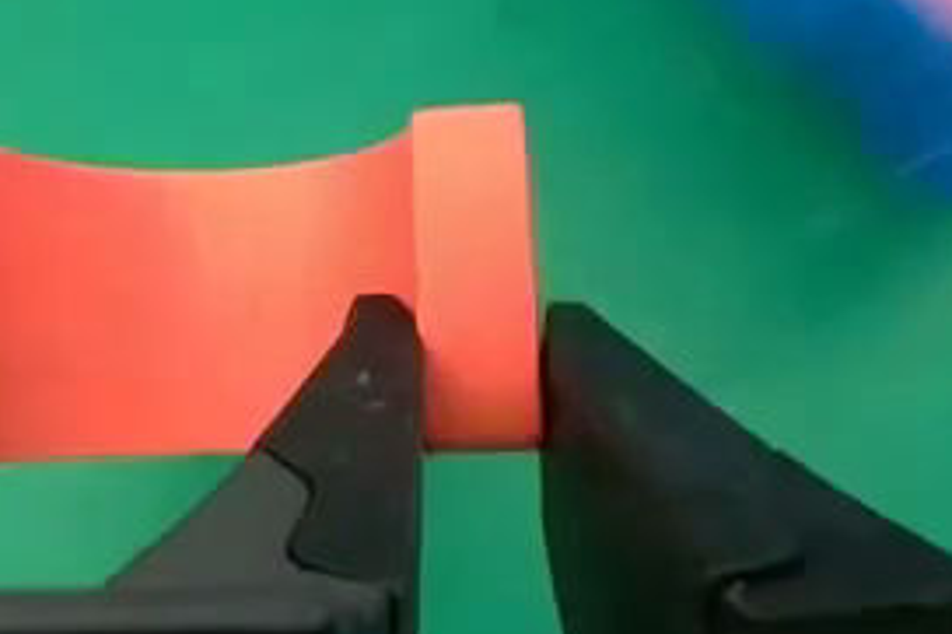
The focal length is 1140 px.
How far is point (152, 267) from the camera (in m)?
0.123
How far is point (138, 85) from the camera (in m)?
0.191
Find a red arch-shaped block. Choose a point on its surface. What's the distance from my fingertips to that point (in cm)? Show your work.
Where the fingertips would meet: pixel (471, 378), depth ~ 11.0 cm
Red arch-shaped block: pixel (183, 295), depth ~ 12.2 cm
Ahead = object depth - fingertip depth = 12.2 - 11.0 = 1.2 cm
Right of the fingertips ~ -3.0 cm
Down from the fingertips ~ -0.7 cm
Distance = sqrt(ahead**2 + right**2 + down**2) = sqrt(1.2**2 + (-3.0)**2 + (-0.7)**2) = 3.3 cm
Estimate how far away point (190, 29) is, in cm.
19.4
